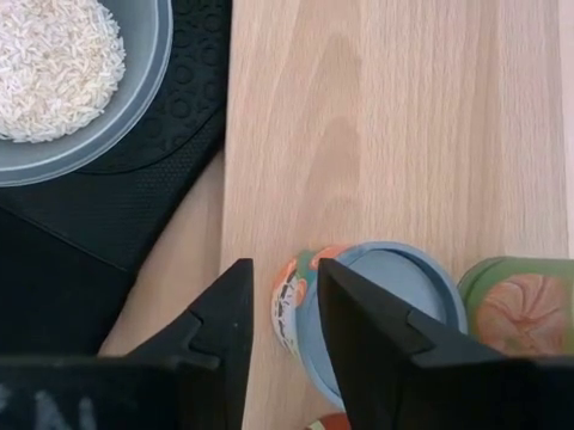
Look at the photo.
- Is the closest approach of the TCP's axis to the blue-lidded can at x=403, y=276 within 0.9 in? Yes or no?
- no
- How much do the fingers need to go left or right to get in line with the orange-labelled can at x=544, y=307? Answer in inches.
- Around 4.3 in right.
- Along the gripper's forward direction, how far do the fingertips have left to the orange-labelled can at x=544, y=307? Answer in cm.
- 3.6 cm along the approach axis.
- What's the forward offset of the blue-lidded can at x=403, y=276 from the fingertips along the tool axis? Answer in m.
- It's 0.033 m.
